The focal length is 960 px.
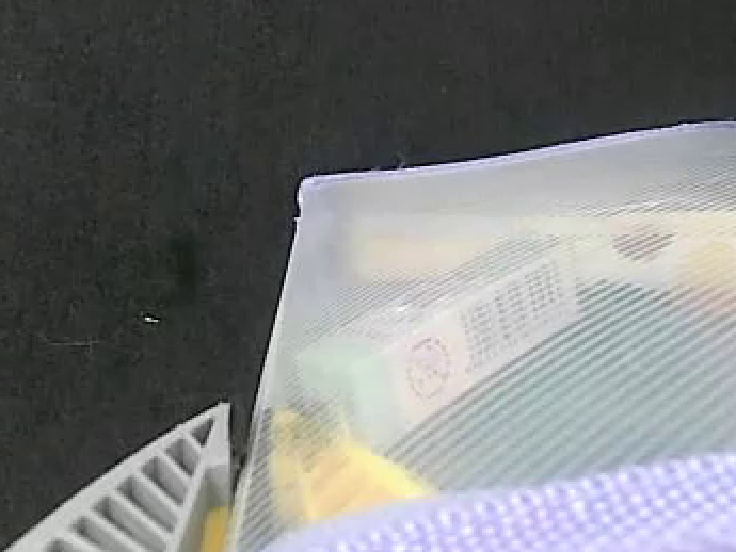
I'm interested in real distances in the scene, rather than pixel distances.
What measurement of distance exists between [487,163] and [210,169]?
83mm

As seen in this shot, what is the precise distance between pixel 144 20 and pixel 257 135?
4.8 cm

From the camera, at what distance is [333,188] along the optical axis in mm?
284

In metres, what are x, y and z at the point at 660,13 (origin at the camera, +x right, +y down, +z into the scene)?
(0.093, -0.083, 0.307)

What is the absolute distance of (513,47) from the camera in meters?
0.302

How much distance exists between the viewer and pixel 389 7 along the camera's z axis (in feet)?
0.984

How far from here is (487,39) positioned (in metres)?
0.302

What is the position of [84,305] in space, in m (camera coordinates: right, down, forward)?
(-0.080, 0.008, 0.272)

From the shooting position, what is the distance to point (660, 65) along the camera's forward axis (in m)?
0.305

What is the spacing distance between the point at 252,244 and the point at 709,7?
0.164 meters

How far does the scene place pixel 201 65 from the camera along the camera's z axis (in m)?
0.288

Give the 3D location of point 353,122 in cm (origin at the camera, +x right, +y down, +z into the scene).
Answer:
(-0.5, -4.7, 29.2)

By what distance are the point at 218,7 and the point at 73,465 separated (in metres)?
0.141

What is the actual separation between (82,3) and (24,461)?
5.26 inches

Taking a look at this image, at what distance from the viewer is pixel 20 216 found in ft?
0.903

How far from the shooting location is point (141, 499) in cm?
11.2

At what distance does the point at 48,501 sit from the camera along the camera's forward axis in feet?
0.865

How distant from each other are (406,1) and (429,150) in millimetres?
49
